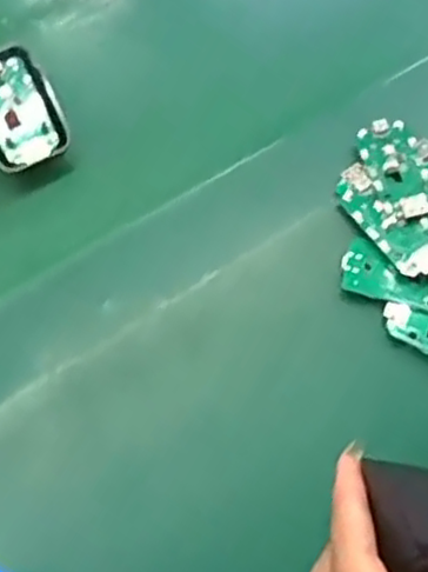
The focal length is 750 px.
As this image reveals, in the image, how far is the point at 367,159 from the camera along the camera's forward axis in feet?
1.35

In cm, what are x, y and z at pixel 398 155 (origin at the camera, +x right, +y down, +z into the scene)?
(10.3, -7.3, 40.9)

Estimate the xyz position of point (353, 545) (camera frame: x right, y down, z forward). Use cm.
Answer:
(4.7, 8.5, 26.2)

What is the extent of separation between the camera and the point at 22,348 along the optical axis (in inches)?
14.80

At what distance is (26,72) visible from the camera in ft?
1.38

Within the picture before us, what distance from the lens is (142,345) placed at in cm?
37.8

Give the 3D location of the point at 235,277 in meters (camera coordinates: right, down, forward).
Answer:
(0.012, -0.006, 0.389)

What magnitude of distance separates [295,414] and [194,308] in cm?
7.1

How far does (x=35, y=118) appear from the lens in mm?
418

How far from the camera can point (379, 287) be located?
38.5cm

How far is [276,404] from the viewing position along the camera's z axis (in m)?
0.37

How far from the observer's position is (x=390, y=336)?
1.238ft

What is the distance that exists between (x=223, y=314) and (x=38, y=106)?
0.16m

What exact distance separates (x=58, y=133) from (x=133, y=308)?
111 millimetres

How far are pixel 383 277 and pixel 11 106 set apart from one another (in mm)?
224

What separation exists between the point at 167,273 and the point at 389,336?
11.6 cm

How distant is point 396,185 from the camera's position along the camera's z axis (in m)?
0.40
